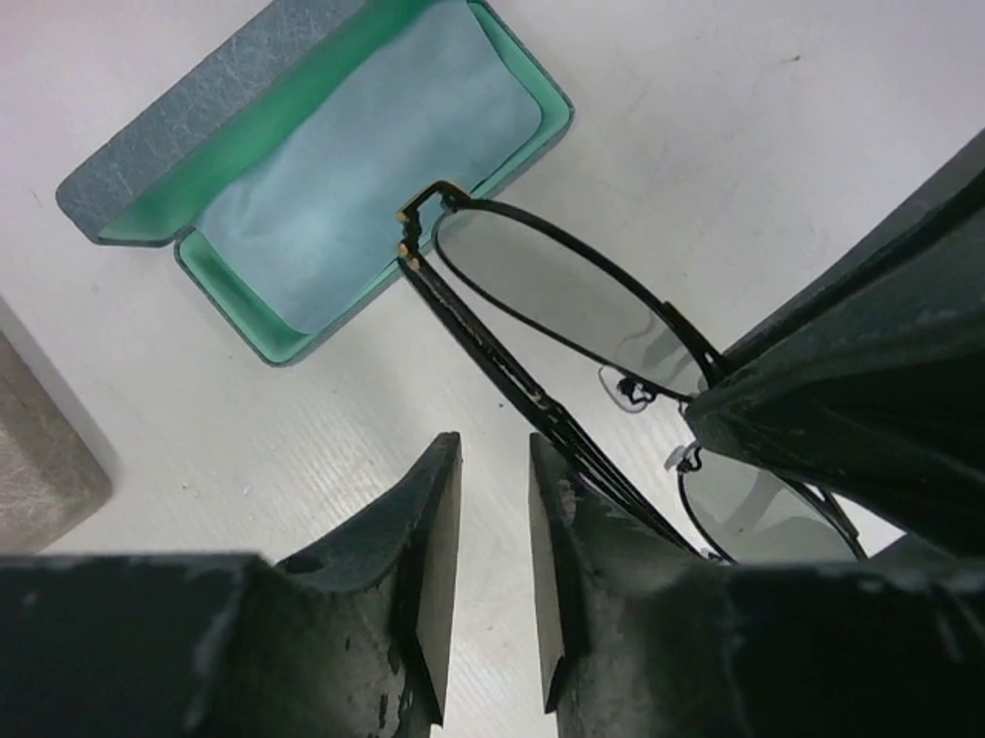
<question>How far is it from the fingertips to the light blue cloth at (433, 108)? Report lengths in metres.</question>
<answer>0.159</answer>
